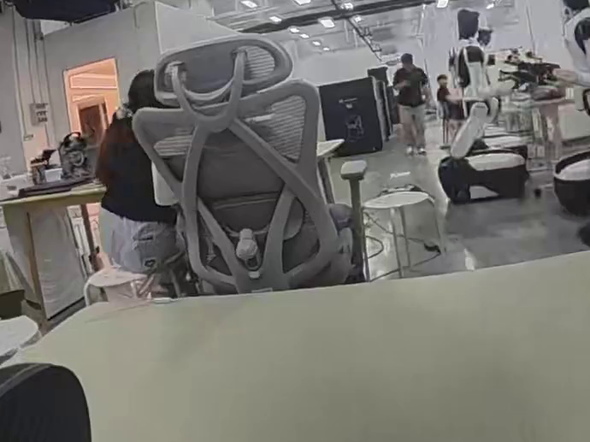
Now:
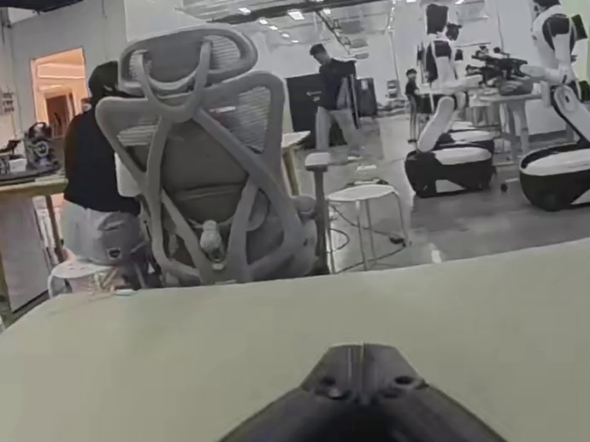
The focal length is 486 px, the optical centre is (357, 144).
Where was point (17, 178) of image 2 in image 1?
[52, 187]
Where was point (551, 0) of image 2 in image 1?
[582, 3]
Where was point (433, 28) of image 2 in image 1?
[465, 34]
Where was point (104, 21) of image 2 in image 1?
[136, 32]
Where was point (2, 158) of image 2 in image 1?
[37, 168]
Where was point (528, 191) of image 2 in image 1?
[563, 197]
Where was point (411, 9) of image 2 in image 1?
[442, 15]
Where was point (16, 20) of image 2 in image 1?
[48, 32]
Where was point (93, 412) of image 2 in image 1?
[133, 419]
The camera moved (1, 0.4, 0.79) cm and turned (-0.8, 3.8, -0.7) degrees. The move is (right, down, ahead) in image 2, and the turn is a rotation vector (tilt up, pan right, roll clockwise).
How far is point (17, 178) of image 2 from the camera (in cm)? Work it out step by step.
Same point in image 1: (52, 187)
Lens distortion: too large to triangulate
Depth by eye ~ 195.9 cm
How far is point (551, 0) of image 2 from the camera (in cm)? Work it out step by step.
Same point in image 1: (582, 3)
Lens distortion: too large to triangulate
Depth by eye ~ 292.2 cm
